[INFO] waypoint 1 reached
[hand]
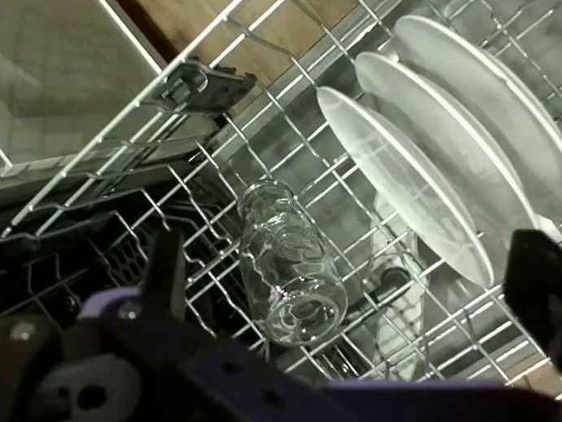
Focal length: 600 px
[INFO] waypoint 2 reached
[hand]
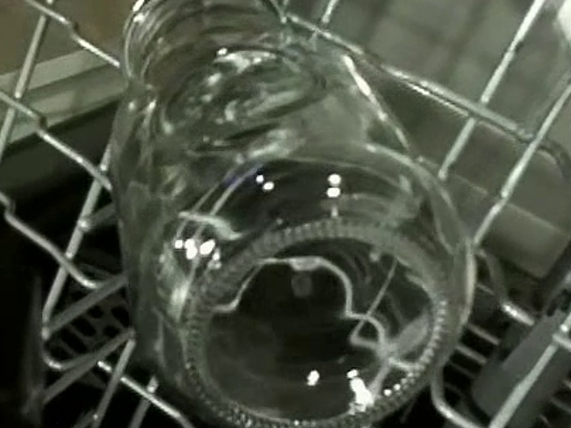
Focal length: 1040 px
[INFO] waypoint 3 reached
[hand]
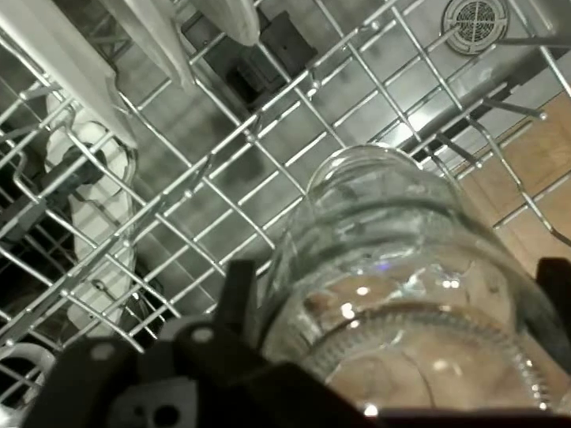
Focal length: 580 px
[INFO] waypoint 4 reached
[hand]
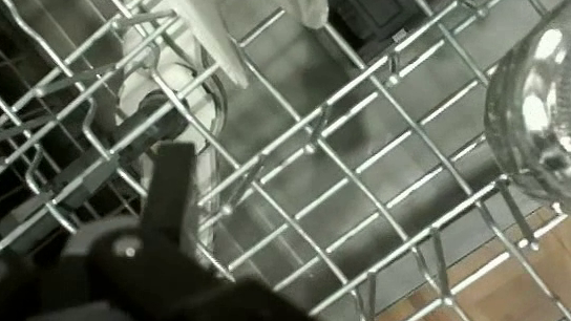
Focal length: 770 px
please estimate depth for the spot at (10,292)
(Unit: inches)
Around 4.1 inches

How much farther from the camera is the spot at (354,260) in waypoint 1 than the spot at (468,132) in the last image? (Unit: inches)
8.7 inches

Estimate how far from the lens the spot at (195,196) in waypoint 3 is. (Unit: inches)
Around 15.3 inches

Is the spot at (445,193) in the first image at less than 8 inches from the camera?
No

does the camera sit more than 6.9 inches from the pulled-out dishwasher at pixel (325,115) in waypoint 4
Yes

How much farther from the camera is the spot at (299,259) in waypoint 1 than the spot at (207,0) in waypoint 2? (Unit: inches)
11.0 inches

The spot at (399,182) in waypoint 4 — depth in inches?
Around 15.7 inches

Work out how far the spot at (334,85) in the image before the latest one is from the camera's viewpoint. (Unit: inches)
Around 14.8 inches

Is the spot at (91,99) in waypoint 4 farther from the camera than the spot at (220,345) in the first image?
Yes

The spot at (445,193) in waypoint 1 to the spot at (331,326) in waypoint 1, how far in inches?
Around 9.4 inches

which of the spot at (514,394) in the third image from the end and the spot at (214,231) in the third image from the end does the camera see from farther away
The spot at (514,394) in the third image from the end

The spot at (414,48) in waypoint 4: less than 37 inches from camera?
Yes

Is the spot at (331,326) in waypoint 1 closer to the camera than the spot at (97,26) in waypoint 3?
No

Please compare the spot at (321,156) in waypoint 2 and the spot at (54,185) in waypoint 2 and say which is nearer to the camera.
The spot at (321,156) in waypoint 2

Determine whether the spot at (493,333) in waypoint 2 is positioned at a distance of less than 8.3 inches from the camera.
No

